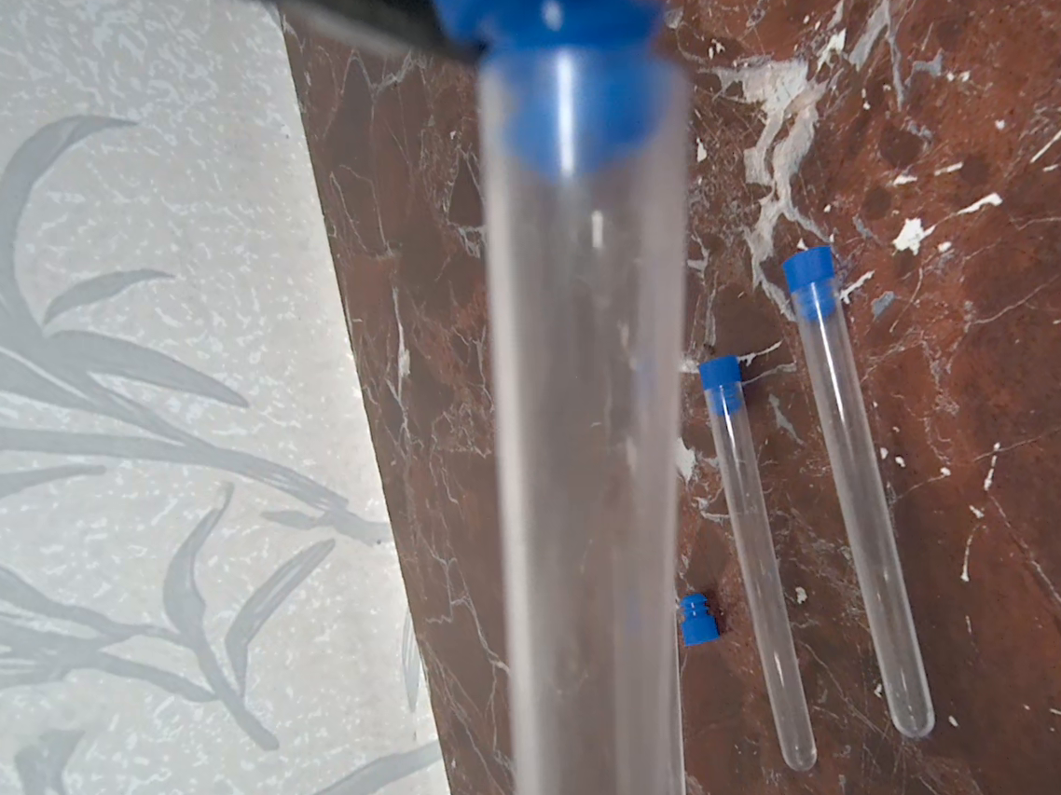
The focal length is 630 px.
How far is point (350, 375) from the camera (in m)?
0.616
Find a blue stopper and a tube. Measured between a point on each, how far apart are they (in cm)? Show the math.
Blue stopper: pixel (695, 611), depth ≈ 28.6 cm
Tube: pixel (813, 266), depth ≈ 21.4 cm
Difference across the image ≈ 12.7 cm
Depth difference = 28.6 - 21.4 = 7.2 cm
Distance = sqrt(difference across the image^2 + depth difference^2) = sqrt(12.7^2 + 7.2^2) = 14.6 cm
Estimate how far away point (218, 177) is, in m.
0.573
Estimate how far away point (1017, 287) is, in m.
0.180
